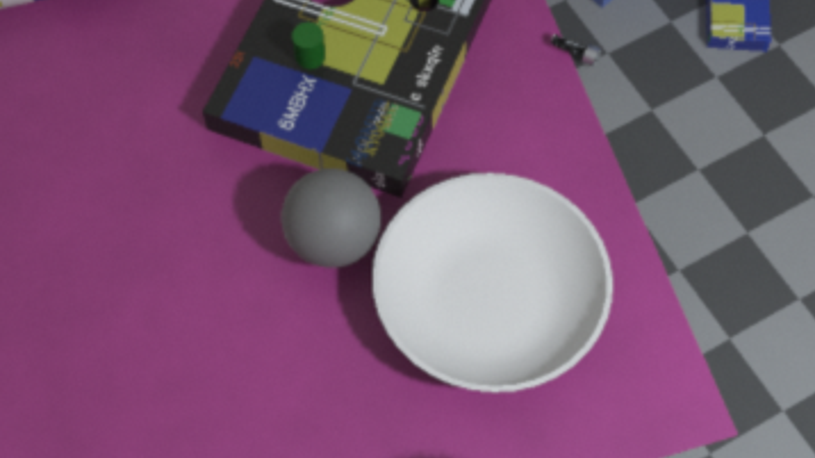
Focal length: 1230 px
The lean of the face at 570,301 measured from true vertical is 54 deg.
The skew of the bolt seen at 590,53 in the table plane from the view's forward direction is 62 deg.
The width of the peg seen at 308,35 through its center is 19mm.
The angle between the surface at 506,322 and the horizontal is 0 deg.
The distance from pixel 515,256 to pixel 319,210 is 123mm.
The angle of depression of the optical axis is 63 deg.
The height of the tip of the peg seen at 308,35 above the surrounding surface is 22mm.
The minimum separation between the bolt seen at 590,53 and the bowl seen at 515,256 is 109mm.
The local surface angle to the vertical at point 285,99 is 90 deg.
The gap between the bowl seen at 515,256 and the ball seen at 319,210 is 4mm.
